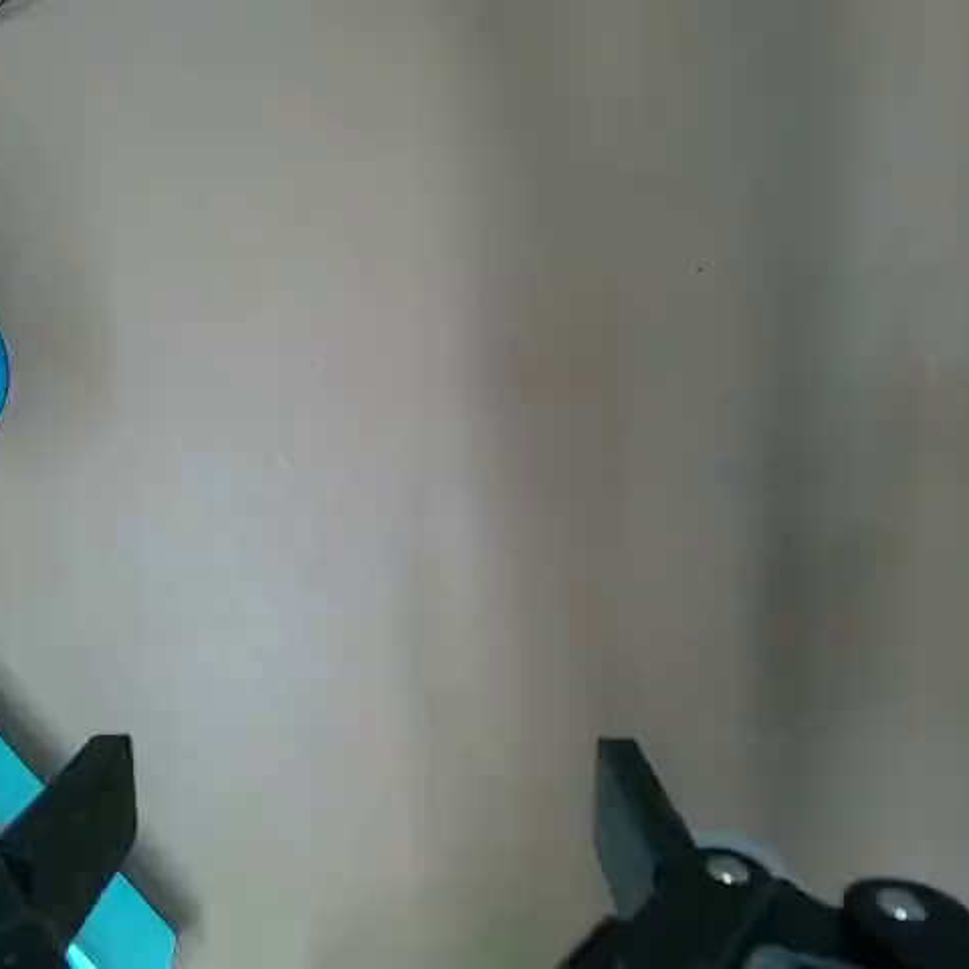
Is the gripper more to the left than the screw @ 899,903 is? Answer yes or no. yes
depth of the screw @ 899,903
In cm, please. 8.8
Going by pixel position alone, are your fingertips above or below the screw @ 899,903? above
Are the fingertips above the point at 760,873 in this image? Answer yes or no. yes
